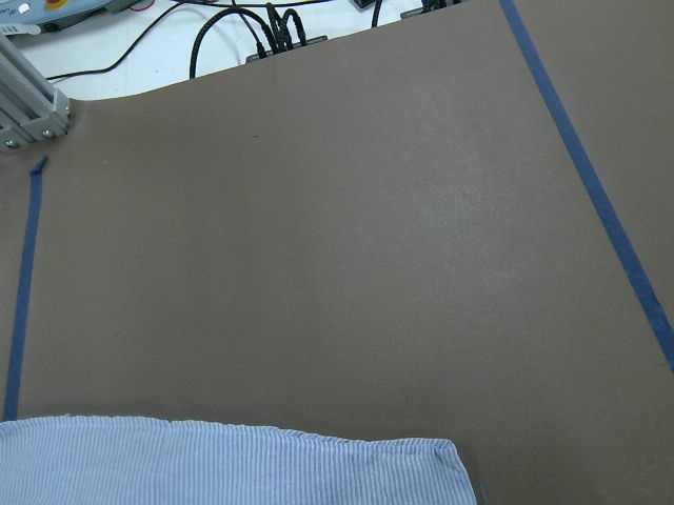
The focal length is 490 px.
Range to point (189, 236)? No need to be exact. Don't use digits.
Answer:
three hundred forty-nine millimetres
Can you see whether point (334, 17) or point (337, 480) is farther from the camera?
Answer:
point (334, 17)
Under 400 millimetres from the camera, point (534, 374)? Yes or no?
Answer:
yes
